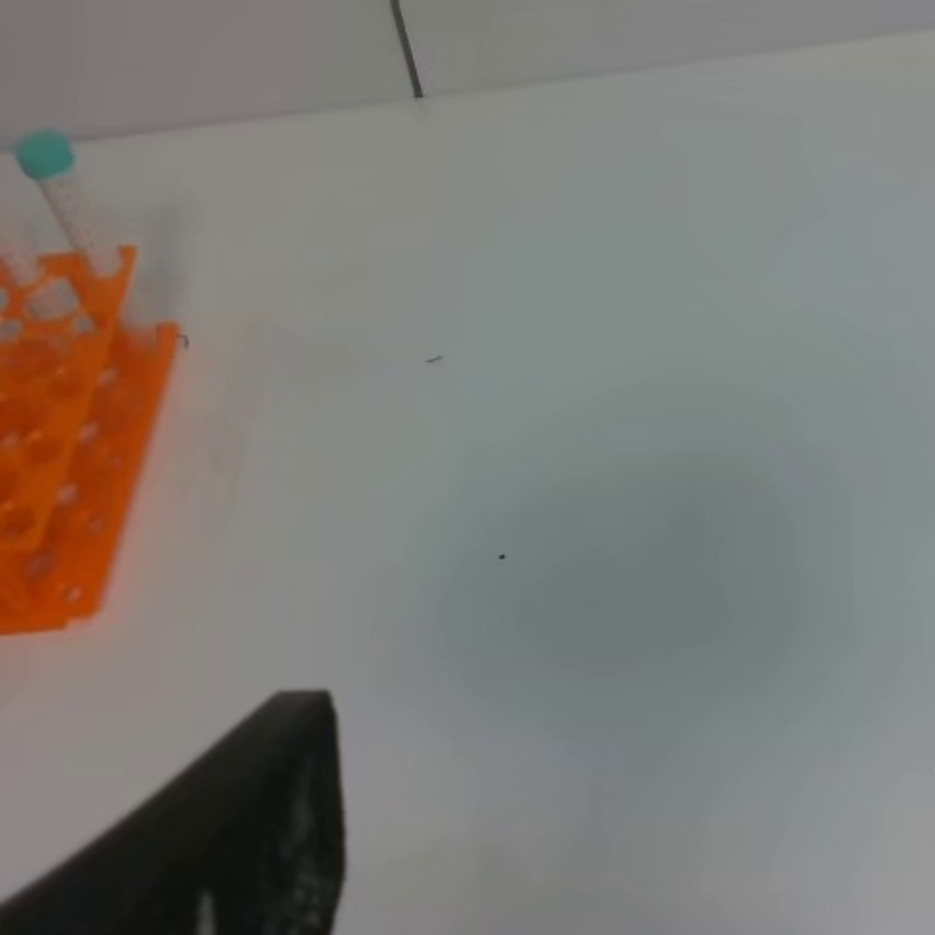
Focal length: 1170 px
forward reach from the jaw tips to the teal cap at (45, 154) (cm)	38.2
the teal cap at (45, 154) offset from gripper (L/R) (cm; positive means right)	-22.9
